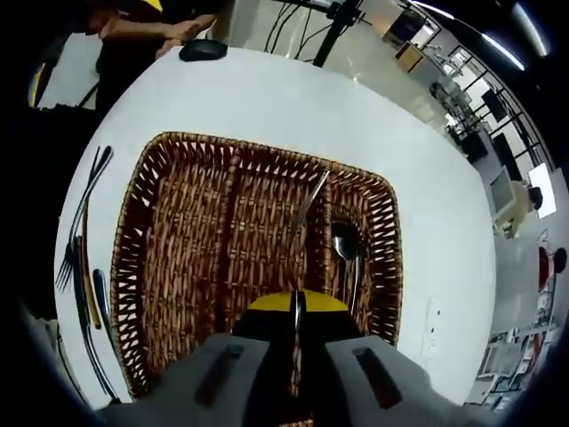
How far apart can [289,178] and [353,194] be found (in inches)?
3.17

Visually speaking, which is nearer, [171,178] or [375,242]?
[171,178]

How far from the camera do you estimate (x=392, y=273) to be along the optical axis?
0.166m

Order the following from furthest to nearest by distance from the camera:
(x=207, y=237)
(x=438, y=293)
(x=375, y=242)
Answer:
(x=438, y=293)
(x=375, y=242)
(x=207, y=237)

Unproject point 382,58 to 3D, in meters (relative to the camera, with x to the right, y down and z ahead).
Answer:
(1.873, -3.208, 2.707)

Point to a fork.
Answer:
(307, 205)

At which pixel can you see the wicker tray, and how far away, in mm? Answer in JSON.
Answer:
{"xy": [178, 268], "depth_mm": 143}

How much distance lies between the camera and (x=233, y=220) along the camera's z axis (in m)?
0.175

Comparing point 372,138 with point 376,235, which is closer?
point 376,235

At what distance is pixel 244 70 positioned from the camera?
25.5cm

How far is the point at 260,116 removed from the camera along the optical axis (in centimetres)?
22.8

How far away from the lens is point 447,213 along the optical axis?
0.985 ft

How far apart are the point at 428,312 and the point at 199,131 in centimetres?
42.4

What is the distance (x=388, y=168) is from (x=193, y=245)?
0.288m

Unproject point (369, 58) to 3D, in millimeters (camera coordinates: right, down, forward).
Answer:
(1338, -2703, 2368)

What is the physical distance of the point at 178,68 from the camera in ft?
0.719

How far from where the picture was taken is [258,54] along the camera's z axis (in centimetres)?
28.5

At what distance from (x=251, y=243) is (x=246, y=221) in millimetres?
22

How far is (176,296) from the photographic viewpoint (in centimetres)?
13.2
